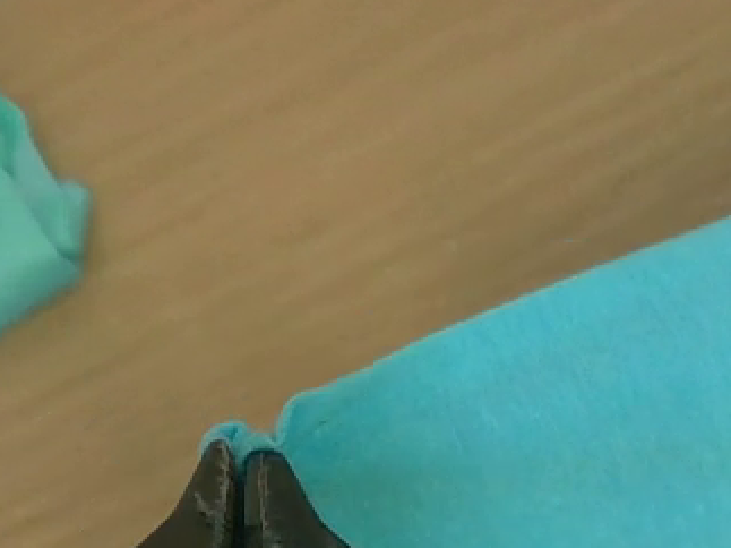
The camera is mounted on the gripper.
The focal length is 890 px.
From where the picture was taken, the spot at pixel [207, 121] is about 540 mm away.
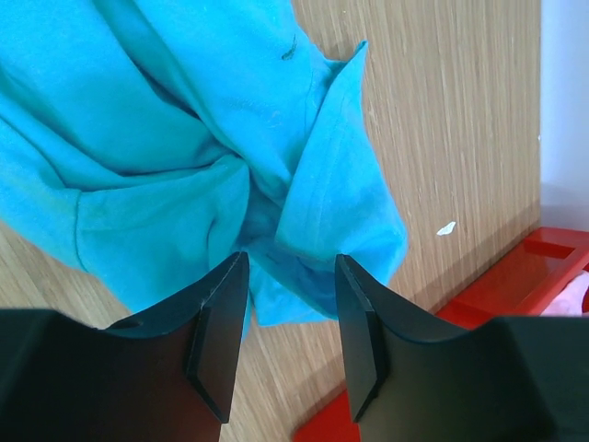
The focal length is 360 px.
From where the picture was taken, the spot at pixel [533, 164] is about 425 mm away.
